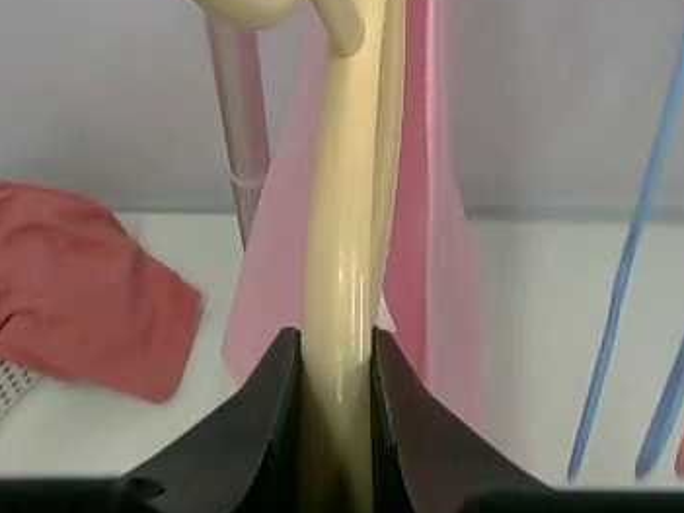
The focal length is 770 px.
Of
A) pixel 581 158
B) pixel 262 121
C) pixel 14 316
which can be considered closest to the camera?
pixel 262 121

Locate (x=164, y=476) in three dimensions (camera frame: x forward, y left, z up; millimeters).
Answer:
(80, 19, -23)

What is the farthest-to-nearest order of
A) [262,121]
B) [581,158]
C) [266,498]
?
[581,158]
[262,121]
[266,498]

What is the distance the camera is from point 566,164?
0.662 meters

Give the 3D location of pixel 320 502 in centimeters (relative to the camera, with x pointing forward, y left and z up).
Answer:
(11.5, 0.3, -3.7)

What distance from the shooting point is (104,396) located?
0.623 m

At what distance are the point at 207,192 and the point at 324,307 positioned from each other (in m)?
0.627

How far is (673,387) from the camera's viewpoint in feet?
1.915

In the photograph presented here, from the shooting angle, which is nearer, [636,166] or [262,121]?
[262,121]

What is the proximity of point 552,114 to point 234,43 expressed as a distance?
366 millimetres

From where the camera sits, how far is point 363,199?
0.418 feet

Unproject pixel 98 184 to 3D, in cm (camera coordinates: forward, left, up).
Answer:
(74.1, 23.8, 7.1)

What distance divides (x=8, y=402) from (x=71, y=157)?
0.781 feet

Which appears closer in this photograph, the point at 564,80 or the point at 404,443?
the point at 404,443

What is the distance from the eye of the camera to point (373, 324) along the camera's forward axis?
0.128 m

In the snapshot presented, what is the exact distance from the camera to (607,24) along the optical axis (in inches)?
21.51

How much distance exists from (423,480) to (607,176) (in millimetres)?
638

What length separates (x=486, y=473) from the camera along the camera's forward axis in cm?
8.2

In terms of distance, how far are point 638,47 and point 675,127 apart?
0.303 ft

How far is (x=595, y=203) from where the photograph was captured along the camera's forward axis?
690 millimetres

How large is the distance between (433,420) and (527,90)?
0.541 metres

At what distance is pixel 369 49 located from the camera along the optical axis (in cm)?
13.6

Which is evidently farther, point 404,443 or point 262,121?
point 262,121
